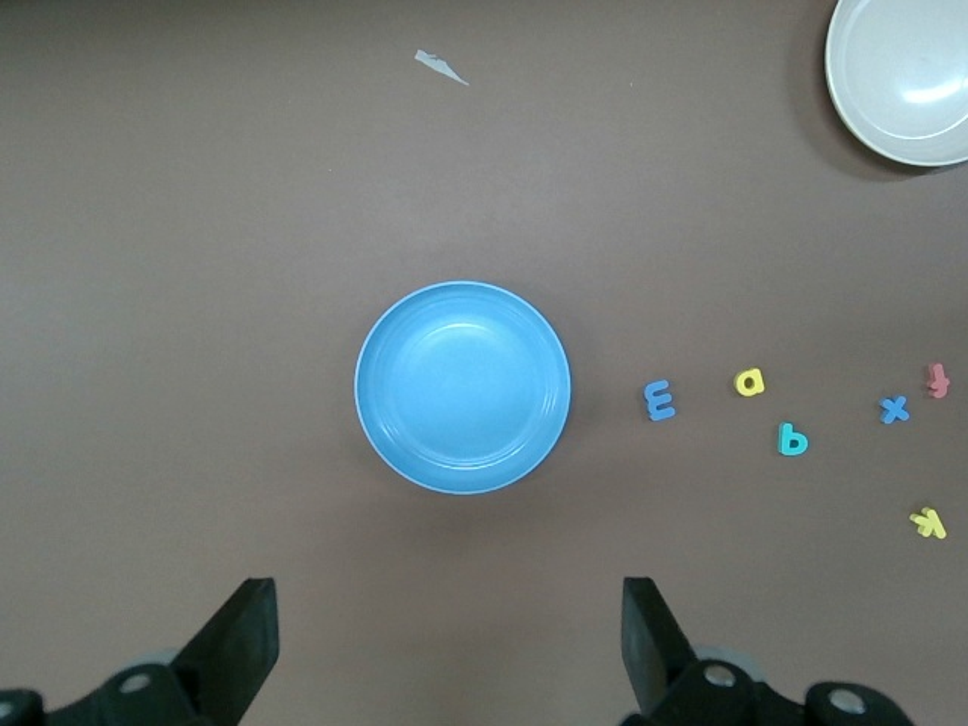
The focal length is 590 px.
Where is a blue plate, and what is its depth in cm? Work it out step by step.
Pixel: (462, 366)
Endpoints: (356, 387), (569, 387)
Apparent size = 569 - 356 = 213 px
Real size: about 19.5 cm
Depth = focal length * real size / apparent size = 590 * 19.5 / 213 = 54.0 cm
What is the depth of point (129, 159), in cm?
53.6
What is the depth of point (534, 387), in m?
0.551
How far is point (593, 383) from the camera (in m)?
0.561
